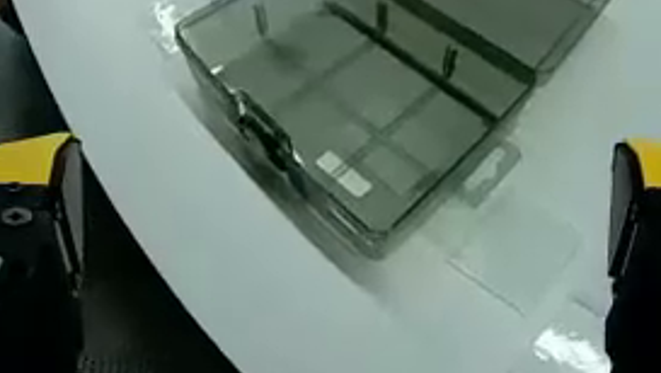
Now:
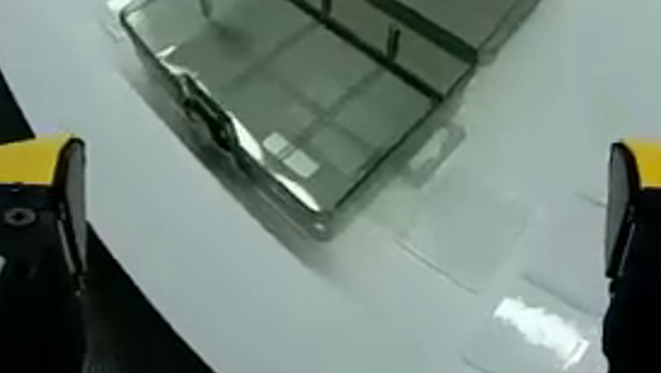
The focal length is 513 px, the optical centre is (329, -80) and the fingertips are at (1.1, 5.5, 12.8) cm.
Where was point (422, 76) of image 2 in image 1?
[477, 97]
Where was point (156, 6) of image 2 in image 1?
[208, 22]
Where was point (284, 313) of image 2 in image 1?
[332, 331]
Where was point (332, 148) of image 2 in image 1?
[386, 168]
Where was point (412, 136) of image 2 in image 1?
[469, 157]
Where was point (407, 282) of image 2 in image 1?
[458, 302]
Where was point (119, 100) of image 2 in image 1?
[170, 115]
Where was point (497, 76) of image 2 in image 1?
[552, 98]
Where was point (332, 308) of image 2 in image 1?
[382, 327]
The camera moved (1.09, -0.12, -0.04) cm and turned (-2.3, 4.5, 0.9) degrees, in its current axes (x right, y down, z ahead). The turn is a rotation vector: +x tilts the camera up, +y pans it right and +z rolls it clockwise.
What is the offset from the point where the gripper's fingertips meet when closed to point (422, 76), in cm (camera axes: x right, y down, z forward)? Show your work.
In image 1: (477, 97)
Lens distortion: too large to triangulate
Depth ≈ 28.1 cm
Right of the camera ≈ 5.3 cm
Down from the camera ≈ 9.0 cm
Offset = (right, down, depth) - fingertips = (5.3, 9.0, 28.1) - (1.1, 5.5, 12.8) = (4.2, 3.5, 15.3) cm
Between the fingers? no
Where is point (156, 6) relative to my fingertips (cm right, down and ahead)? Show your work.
In image 1: (208, 22)
Lens distortion: too large to triangulate
Depth ≈ 28.2 cm
Right of the camera ≈ -10.1 cm
Down from the camera ≈ 5.0 cm
Offset = (right, down, depth) - fingertips = (-10.1, 5.0, 28.2) - (1.1, 5.5, 12.8) = (-11.2, -0.5, 15.4) cm
Between the fingers? no
